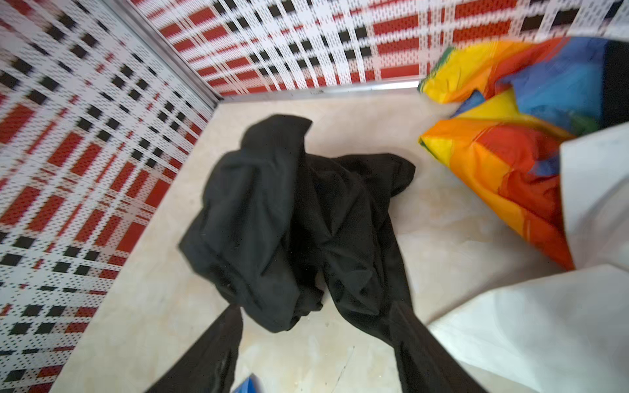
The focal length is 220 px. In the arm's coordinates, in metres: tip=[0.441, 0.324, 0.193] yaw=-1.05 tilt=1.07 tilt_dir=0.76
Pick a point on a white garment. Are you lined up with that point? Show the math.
White garment: at (542, 330)
Spot straight below the gripper: (383, 329)
Offset right in the image ~ 0.119 m
Offset up in the image ~ -0.005 m
Image right, in the arm's axes = (cos(yaw), sin(yaw)) = (cos(-1.05), sin(-1.05)) = (0.498, -0.867)
Image up, in the arm's axes = (-sin(yaw), cos(yaw)) = (0.867, 0.498)
Move = offset right * image right + offset up * image up = 0.119 * (0.498, -0.867) + (-0.005) * (0.867, 0.498) = (0.055, -0.106) m
Target = tip + move = (0.441, 0.324) + (0.055, -0.106) = (0.496, 0.218) m
Distance to move = sqrt(0.055**2 + (-0.106)**2) = 0.119 m
Lined up (within 0.02 m)? 0.119 >= 0.02, so no
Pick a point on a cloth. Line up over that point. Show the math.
Cloth: at (274, 213)
Spot straight below the gripper: (383, 329)
Offset right in the image ~ -0.049 m
Offset up in the image ~ 0.070 m
Image right, in the arm's axes = (cos(yaw), sin(yaw)) = (cos(-1.05), sin(-1.05)) = (0.498, -0.867)
Image up, in the arm's axes = (-sin(yaw), cos(yaw)) = (0.867, 0.498)
Move = offset right * image right + offset up * image up = -0.049 * (0.498, -0.867) + 0.070 * (0.867, 0.498) = (0.036, 0.077) m
Target = tip + move = (0.441, 0.324) + (0.036, 0.077) = (0.477, 0.401) m
Distance to move = sqrt(0.036**2 + 0.077**2) = 0.085 m
Lined up already (within 0.02 m)? 0.085 >= 0.02, so no
